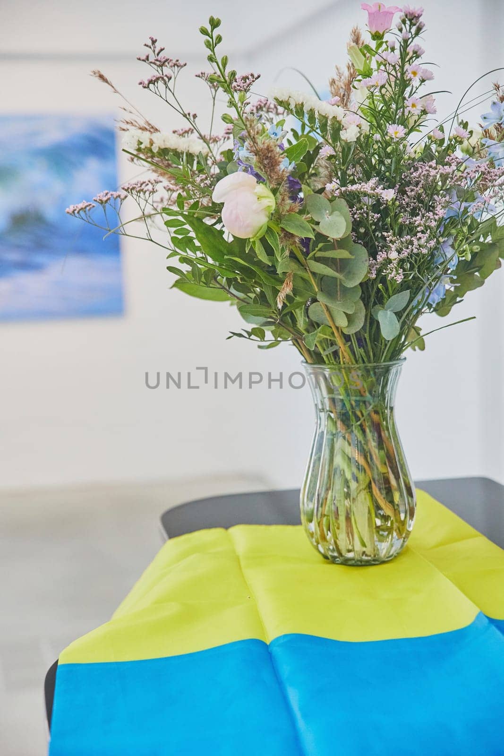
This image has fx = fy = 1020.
Q: Guess how far the white dried flower spike @ [163, 142] is from the lens.
A: approximately 43.8 inches
Q: How far does the camera sit from pixel [420, 200]?
A: approximately 44.6 inches
Q: distance from camera to the pale pink flower @ [243, 204]?
A: approximately 39.3 inches
Q: What's the distance from my viewpoint to the glass vase?
A: approximately 47.2 inches
Q: I'd like to know the distance between the white dried flower spike @ [163, 142] and the pale pink flower @ [243, 204].
A: approximately 6.7 inches
Q: Are the camera and pixel [325, 643] separated by more than 30 inches?
A: yes
